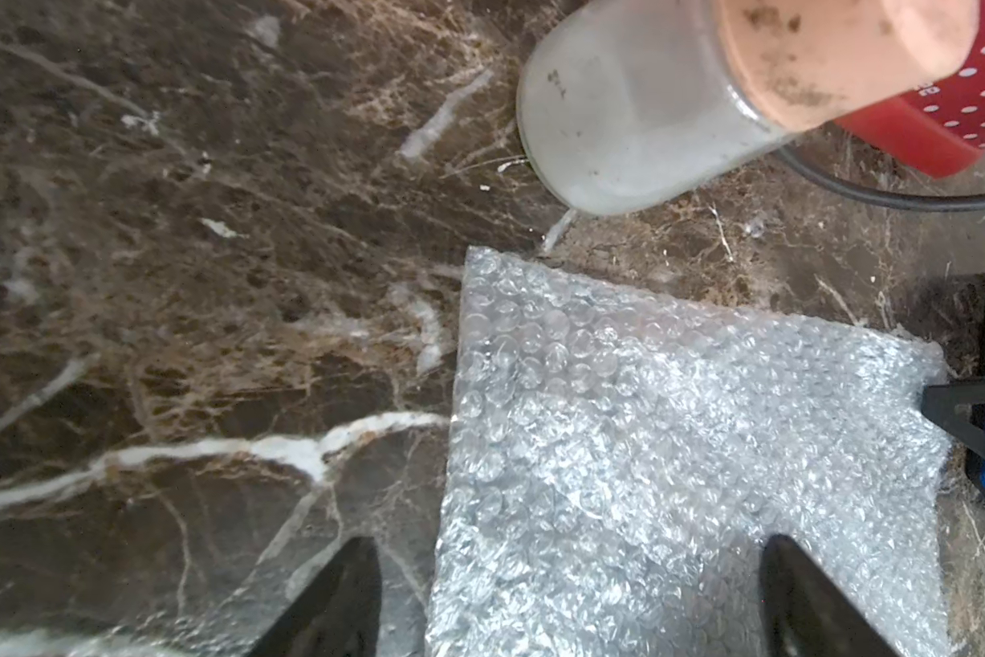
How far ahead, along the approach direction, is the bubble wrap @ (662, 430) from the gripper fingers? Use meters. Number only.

0.091

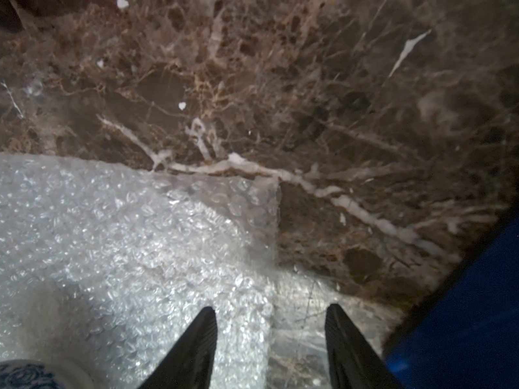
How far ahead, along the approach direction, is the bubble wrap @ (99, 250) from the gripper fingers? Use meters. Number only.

0.049

